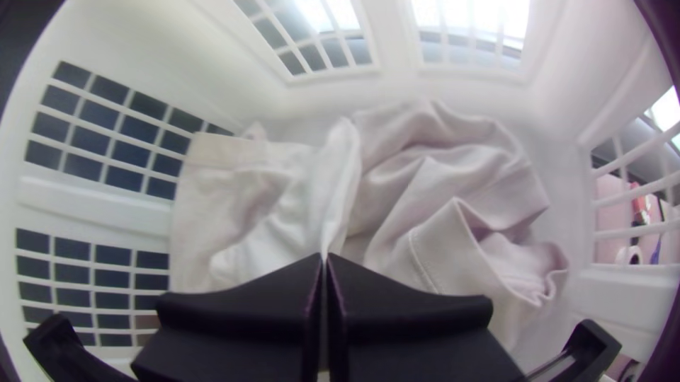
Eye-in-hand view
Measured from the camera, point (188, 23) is 124 millimetres away.
